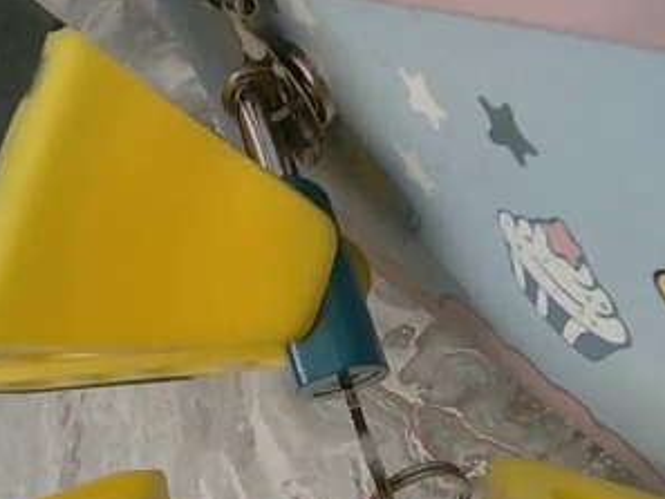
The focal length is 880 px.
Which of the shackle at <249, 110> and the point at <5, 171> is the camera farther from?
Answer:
The shackle at <249, 110>.
